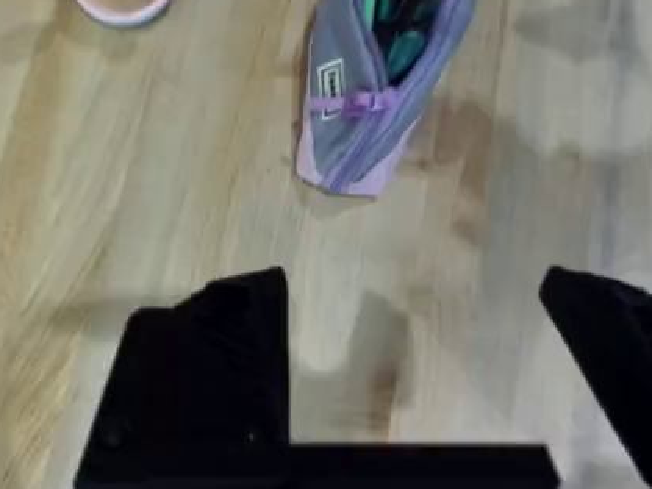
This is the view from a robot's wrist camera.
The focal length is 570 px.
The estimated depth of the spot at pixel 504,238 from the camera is 18.1 inches.
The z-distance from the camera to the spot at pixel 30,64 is 16.4 inches.
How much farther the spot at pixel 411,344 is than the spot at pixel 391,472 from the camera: 13.1 inches.
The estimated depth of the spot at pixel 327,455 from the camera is 3.9 inches.
